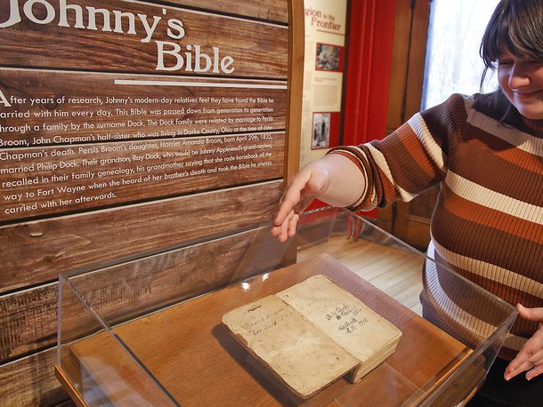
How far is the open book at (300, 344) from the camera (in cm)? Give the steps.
Opposite edges: (222, 318), (401, 335)
True size ≈ 31.5 cm
Size in pixels = sqrt((401 - 222)^2 + (335 - 318)^2) = 180 px
Focal length ≈ 480 px
Depth = focal length * true size / size in pixels = 480 * 31.5 / 180 = 84.0 cm
